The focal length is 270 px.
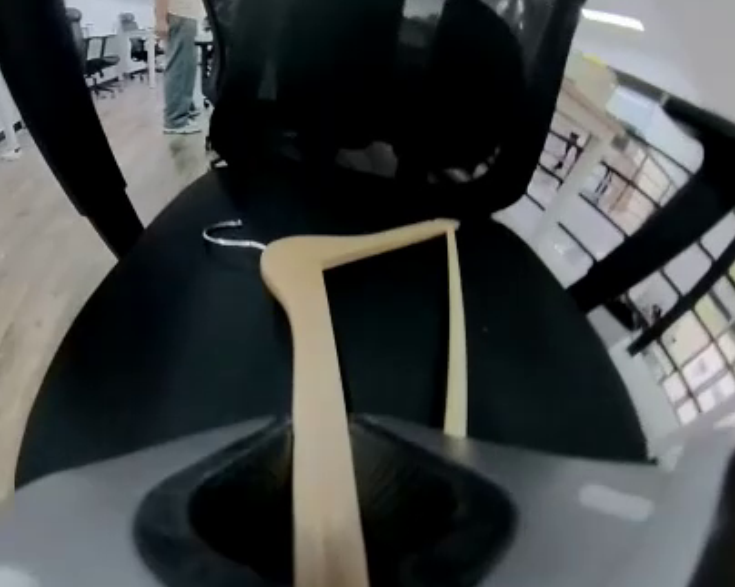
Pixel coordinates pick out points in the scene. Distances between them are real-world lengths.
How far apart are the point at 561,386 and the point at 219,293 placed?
12.08 inches

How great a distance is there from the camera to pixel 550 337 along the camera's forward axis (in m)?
0.275

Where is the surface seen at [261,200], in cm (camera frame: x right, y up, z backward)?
(-12.1, 10.8, -28.9)

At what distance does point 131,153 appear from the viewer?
111.2 centimetres

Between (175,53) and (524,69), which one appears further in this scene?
(175,53)

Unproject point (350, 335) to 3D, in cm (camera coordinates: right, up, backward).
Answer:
(-1.2, -3.0, -19.3)

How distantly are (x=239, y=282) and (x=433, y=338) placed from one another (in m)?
0.160

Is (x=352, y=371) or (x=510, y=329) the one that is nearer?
(x=352, y=371)

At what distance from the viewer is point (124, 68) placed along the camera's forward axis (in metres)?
2.141

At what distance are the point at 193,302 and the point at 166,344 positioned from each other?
3.9 cm

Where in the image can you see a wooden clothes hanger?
(315, 378)

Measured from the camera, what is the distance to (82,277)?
1.901ft

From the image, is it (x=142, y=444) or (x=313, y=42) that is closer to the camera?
(x=142, y=444)

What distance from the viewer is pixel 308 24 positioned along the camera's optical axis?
23.2 cm

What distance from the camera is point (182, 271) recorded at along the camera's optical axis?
0.615ft

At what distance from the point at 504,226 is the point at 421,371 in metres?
0.346

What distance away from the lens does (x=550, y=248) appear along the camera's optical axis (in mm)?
1295

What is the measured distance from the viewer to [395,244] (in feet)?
0.819
